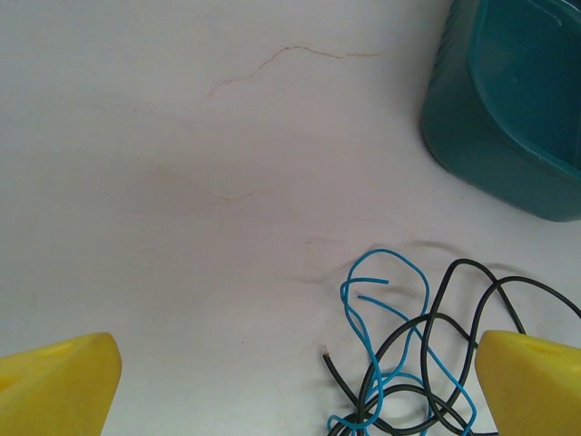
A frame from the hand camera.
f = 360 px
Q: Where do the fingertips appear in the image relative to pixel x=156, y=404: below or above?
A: above
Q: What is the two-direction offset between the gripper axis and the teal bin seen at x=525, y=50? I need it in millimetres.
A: right by 191 and up by 70
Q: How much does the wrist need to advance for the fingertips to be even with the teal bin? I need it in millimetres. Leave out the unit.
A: 256
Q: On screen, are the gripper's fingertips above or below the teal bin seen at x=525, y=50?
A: below
